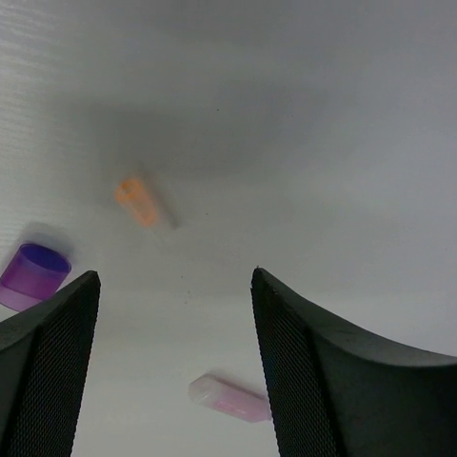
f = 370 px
How far must the fingertips go to be at the lilac cap @ 36,270, in centimetres?
Answer: 7 cm
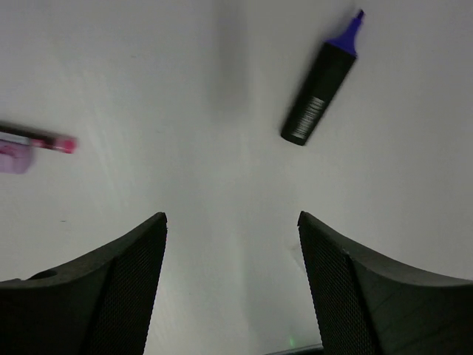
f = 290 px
How far must the fingertips go to be at the black marker @ 335,59, in centimetres?
Answer: 13 cm
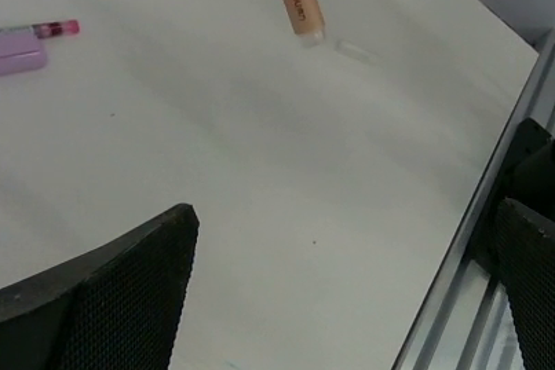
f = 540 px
How far must the fingertips go to be at the pink pen @ 44,30, in centimetres?
Answer: 30 cm
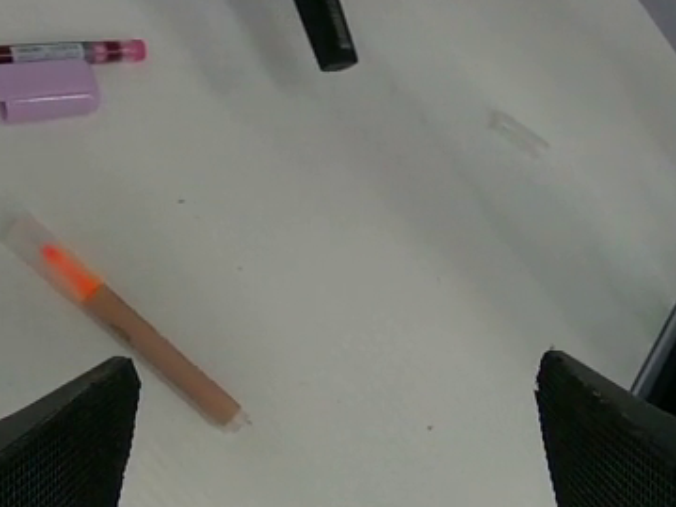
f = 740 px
How far must the fingertips go to be at the orange pen @ 31,238, in centimetres?
Answer: 19 cm
